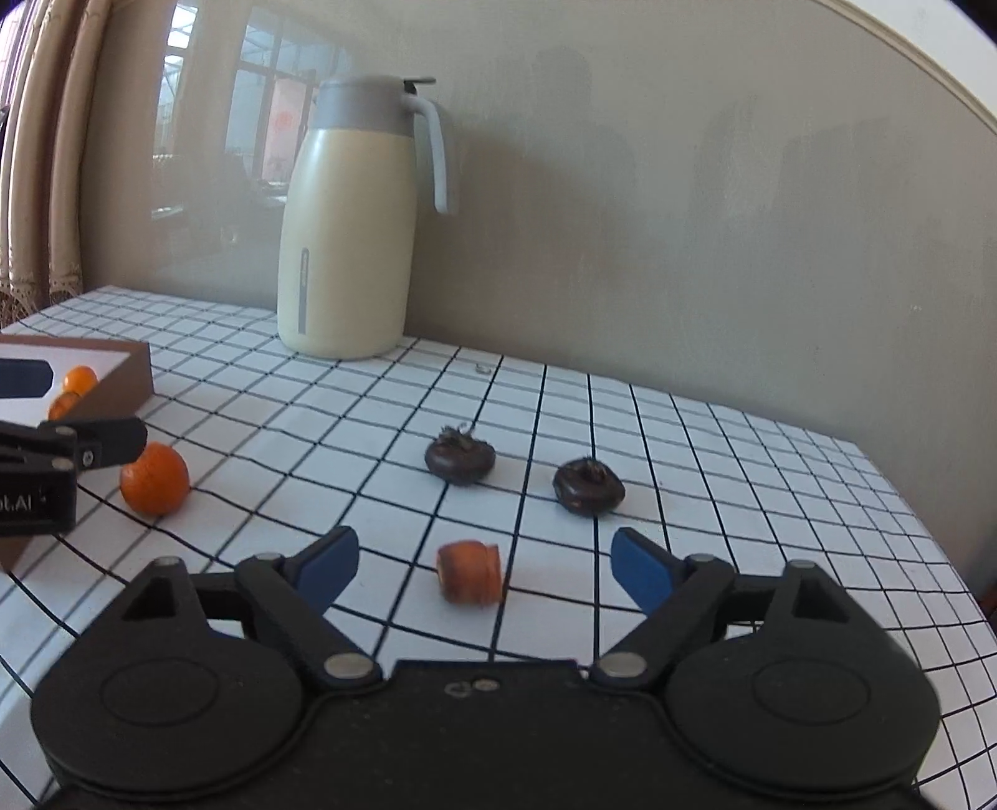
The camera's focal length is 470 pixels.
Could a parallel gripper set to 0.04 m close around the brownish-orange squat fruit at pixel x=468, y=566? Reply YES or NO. YES
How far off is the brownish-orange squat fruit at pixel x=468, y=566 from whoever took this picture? 0.196 m
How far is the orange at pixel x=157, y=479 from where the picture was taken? 0.197 m
